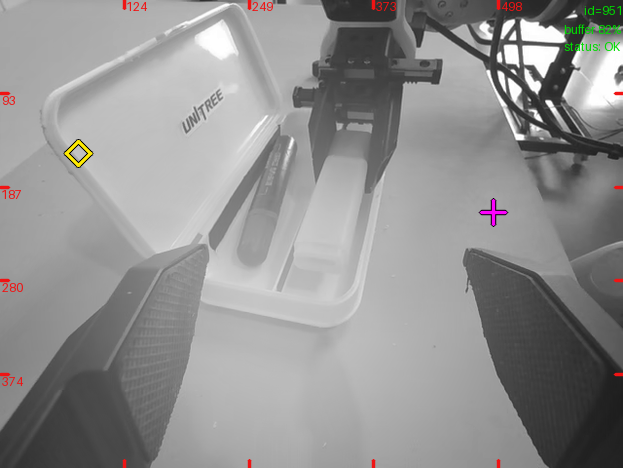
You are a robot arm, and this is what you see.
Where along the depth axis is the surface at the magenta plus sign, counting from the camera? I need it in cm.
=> 25.6 cm
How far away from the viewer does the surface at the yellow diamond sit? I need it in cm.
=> 15.6 cm
